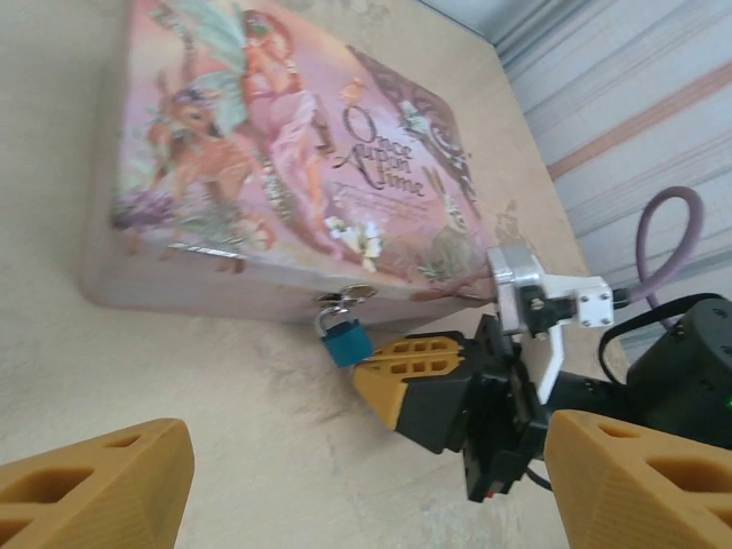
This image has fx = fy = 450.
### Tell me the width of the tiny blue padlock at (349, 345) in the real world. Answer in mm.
around 23 mm

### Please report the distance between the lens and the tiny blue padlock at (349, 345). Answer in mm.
around 261 mm

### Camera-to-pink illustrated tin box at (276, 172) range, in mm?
around 222 mm

